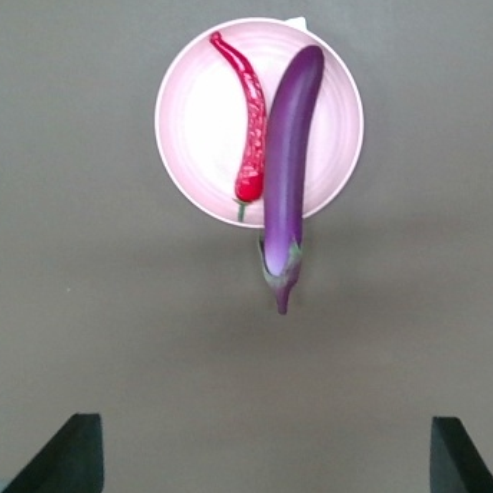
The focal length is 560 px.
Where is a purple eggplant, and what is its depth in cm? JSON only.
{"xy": [301, 82], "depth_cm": 49.9}
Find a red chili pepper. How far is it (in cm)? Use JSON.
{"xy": [250, 179], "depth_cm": 53.8}
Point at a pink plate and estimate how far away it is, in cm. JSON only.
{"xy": [202, 118], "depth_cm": 54.3}
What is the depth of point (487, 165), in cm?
56.4
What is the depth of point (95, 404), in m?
0.601
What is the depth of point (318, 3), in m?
0.533
